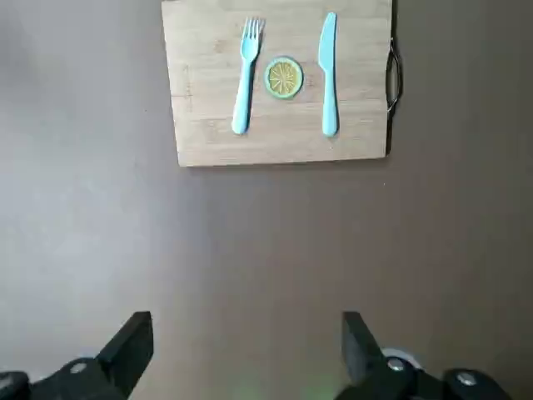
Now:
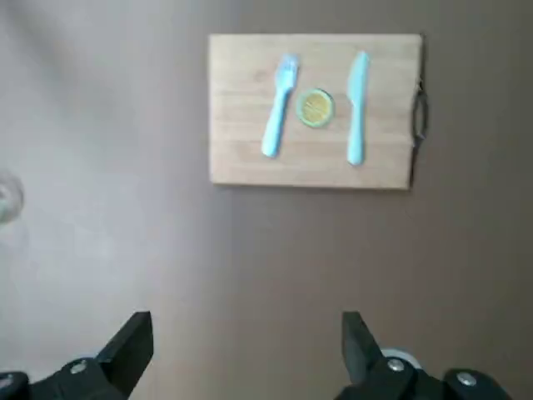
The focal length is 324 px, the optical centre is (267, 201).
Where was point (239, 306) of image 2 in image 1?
[222, 292]
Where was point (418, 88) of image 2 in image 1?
[390, 49]
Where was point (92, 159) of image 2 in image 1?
[46, 152]
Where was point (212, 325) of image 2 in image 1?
[197, 313]
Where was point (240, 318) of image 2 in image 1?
[224, 304]
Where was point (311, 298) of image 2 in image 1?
[295, 277]
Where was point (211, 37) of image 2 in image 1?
[163, 4]
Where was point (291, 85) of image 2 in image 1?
[256, 54]
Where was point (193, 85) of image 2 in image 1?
[149, 61]
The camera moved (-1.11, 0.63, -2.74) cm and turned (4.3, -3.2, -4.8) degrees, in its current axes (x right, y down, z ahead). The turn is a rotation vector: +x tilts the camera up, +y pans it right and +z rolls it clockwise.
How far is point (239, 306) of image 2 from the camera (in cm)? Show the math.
In image 1: (222, 292)
Lens distortion: small
Corrected for the turn = (222, 292) rotated by (-4.3, 3.2, 4.8) degrees = (231, 315)
Shift in y = 315 − 306 = 9 px, too small to triangulate
Depth by eye ≈ 60.9 cm
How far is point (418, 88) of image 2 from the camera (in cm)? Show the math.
In image 1: (390, 49)
Lens distortion: small
Corrected for the turn = (390, 49) rotated by (-4.3, 3.2, 4.8) degrees = (418, 86)
Shift in y = 86 − 88 = -2 px, too small to triangulate
Depth by eye ≈ 52.0 cm
